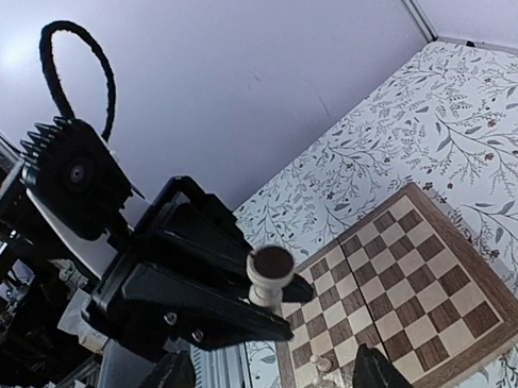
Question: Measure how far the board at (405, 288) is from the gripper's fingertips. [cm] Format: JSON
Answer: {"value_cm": 34.6}

